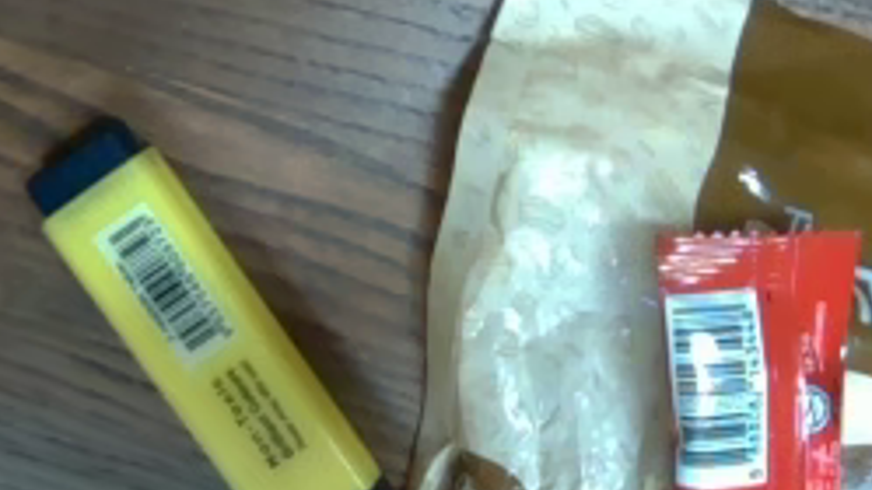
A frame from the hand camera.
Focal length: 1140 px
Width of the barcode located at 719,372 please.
About 15 mm

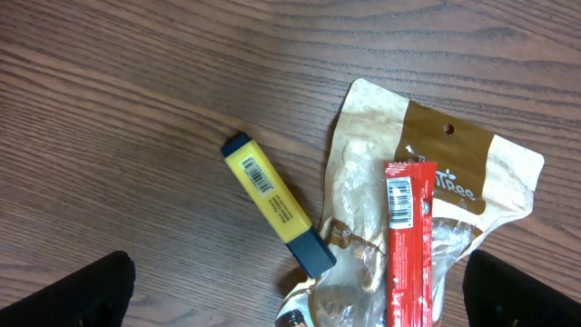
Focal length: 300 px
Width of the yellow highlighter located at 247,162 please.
About 24 mm

